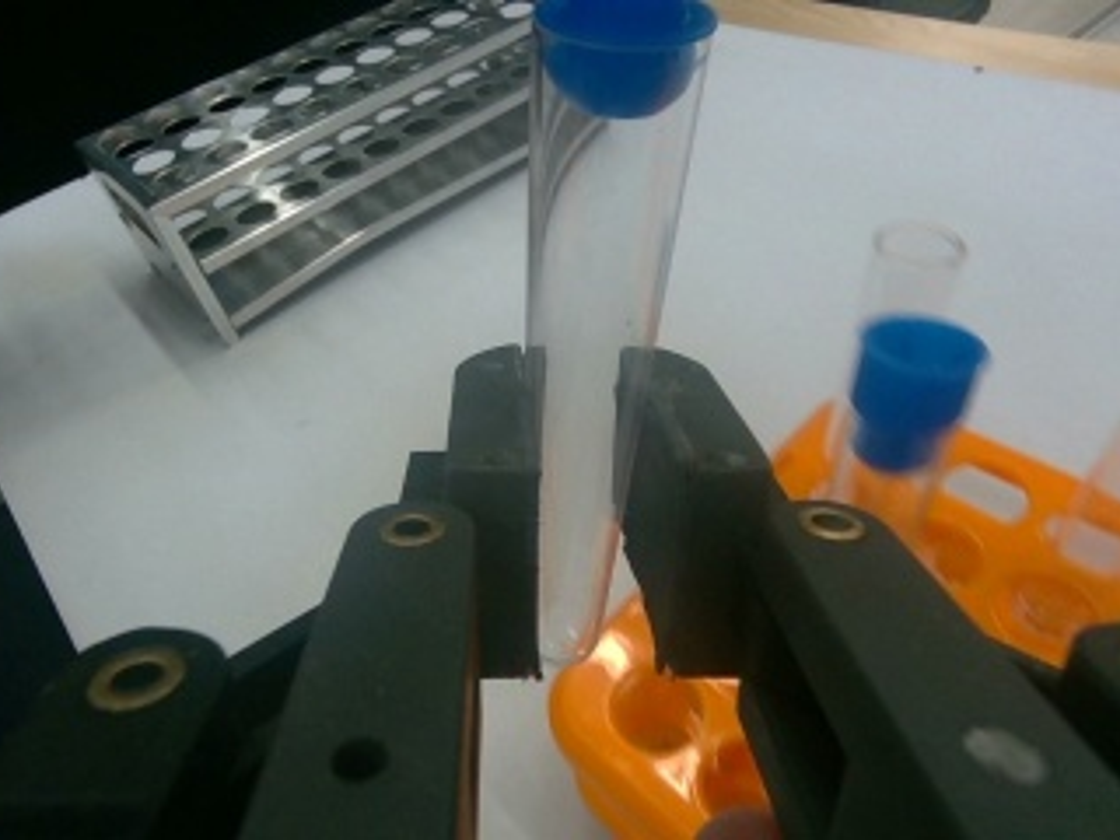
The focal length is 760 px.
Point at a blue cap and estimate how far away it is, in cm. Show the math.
Position in the image: (925, 358)
Endpoints: (892, 472), (930, 319)
Span in pixels = √((930 - 892)² + (472 - 319)²) = 158 px
Actual span ≈ 2.2 cm
Distance = focal length · actual span / span in pixels = 760 · 2.2 / 158 = 10.6 cm
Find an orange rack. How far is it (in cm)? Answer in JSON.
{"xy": [649, 733], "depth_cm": 15.1}
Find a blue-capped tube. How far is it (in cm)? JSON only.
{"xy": [621, 47], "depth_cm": 5.5}
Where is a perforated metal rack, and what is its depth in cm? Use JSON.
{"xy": [208, 166], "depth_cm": 31.2}
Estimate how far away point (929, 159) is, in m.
0.354
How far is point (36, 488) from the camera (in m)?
0.303
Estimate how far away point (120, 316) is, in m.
0.378
